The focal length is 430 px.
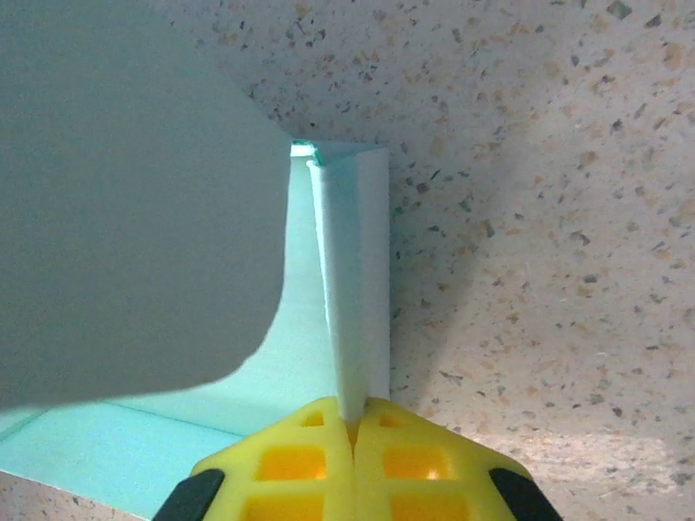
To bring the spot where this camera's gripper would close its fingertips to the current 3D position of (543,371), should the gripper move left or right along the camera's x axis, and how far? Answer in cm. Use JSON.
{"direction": "right", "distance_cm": 5.1}

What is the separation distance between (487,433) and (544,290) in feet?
0.15

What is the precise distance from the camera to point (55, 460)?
153mm

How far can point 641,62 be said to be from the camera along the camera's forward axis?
9.5 cm

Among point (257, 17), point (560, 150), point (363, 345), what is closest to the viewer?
point (363, 345)

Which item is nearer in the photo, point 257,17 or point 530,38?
point 530,38

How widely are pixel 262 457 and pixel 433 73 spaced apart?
0.10m

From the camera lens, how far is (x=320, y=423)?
3.17 inches

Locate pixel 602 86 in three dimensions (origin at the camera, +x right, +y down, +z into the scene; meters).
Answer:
(0.059, -0.042, 0.098)

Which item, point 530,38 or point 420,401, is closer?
point 530,38

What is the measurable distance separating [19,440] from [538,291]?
0.629 ft

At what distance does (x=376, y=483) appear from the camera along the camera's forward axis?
60 mm

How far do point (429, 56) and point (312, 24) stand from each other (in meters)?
0.04

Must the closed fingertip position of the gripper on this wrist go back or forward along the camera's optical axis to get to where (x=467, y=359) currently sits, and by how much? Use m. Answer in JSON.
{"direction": "forward", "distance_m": 0.027}

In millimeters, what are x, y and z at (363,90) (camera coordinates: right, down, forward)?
(4, -49, 119)

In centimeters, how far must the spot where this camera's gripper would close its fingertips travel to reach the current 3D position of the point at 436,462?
2.6

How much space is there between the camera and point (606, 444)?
111mm

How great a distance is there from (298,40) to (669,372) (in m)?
0.13

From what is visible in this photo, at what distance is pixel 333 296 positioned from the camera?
0.253ft

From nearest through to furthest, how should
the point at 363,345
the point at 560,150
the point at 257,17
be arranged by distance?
the point at 363,345 < the point at 560,150 < the point at 257,17

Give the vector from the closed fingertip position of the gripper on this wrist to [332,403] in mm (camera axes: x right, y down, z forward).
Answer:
(-5, -6, -6)

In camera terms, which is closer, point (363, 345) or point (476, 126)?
point (363, 345)

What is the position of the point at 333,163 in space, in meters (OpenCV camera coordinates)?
(-0.003, -0.017, 0.073)

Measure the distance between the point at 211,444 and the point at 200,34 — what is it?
0.14 meters

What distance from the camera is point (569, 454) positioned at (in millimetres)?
114

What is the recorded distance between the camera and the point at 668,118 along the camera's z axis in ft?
0.31

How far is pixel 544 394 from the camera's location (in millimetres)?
114
